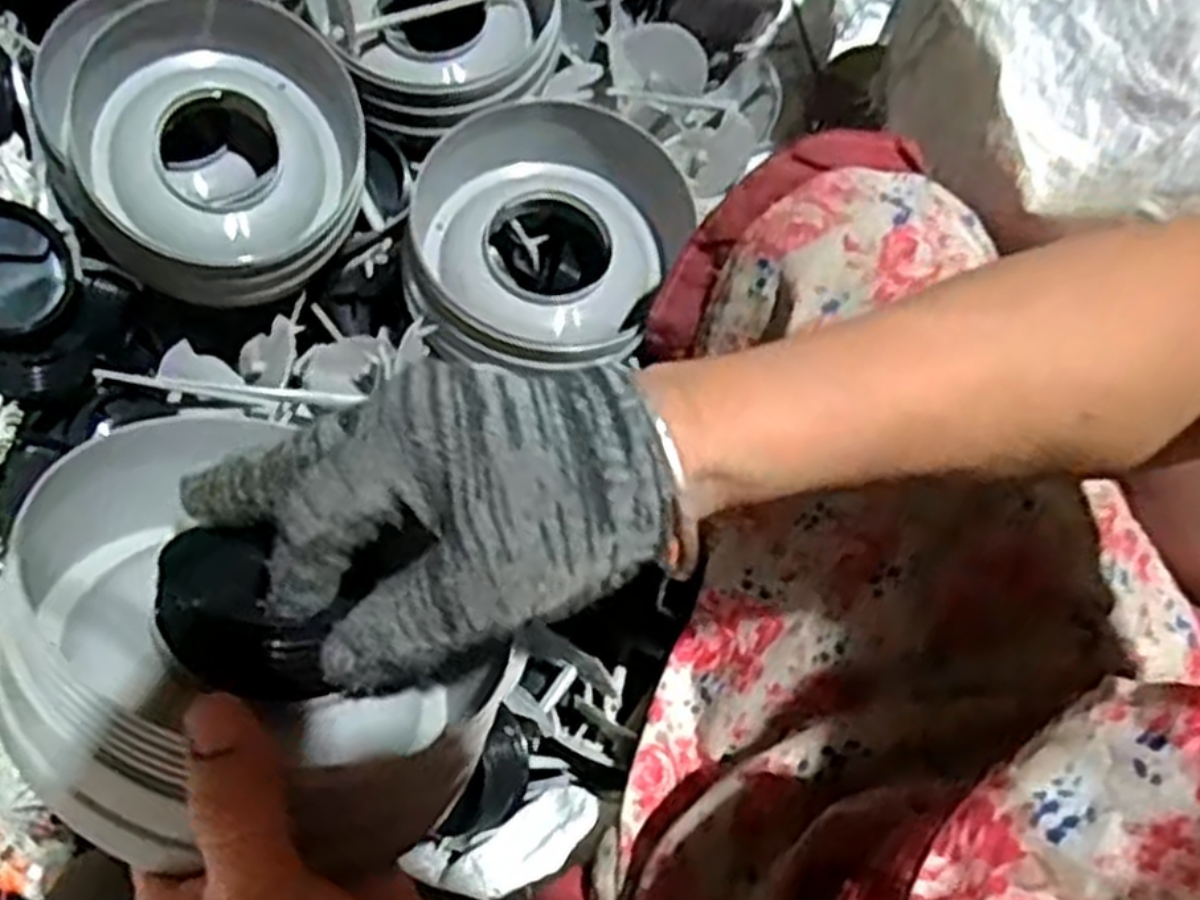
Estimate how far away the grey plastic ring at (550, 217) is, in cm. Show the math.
Edges: (404, 234), (693, 232)
True span ≈ 16.1 cm
Apparent span = √((693 − 404)² + (234 − 232)²) = 289 px
Focal length ≈ 1050 px
Distance from the camera = focal length × true span ÷ apparent span = 1050 × 16.1 ÷ 289 = 58.5 cm
